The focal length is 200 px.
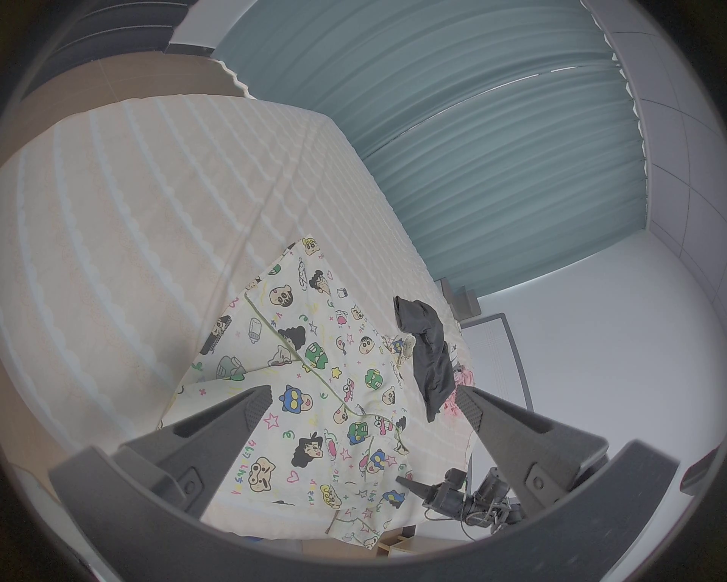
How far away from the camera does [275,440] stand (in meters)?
0.222

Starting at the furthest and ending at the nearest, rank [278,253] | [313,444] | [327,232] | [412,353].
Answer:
1. [412,353]
2. [327,232]
3. [278,253]
4. [313,444]

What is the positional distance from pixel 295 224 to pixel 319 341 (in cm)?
26.5

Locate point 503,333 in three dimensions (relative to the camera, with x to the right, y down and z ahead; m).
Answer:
(1.190, 0.361, 1.424)

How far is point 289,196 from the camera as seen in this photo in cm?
42.9

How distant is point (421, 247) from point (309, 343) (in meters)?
1.524

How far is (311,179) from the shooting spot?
0.538 meters

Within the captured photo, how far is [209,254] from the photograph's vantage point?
0.790 feet

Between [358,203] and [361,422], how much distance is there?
76.3 centimetres

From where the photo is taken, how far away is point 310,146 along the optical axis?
1.976 feet

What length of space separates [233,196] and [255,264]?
0.467ft

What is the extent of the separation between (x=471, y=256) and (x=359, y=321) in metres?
1.540

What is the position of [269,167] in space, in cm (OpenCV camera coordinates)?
(-22.7, -30.2, 40.2)

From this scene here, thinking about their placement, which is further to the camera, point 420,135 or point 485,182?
point 485,182

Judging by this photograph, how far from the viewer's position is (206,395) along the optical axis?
0.547 feet

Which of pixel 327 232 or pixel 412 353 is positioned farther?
pixel 412 353

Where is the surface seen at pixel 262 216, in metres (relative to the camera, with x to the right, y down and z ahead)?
(-0.198, -0.146, 0.346)

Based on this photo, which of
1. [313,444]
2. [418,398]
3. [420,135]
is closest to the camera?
[313,444]

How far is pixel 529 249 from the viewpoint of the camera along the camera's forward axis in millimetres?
1413

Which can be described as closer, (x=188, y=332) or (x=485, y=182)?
(x=188, y=332)

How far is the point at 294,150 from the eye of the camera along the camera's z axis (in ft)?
1.666

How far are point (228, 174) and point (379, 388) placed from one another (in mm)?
570

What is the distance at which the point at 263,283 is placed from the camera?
304mm
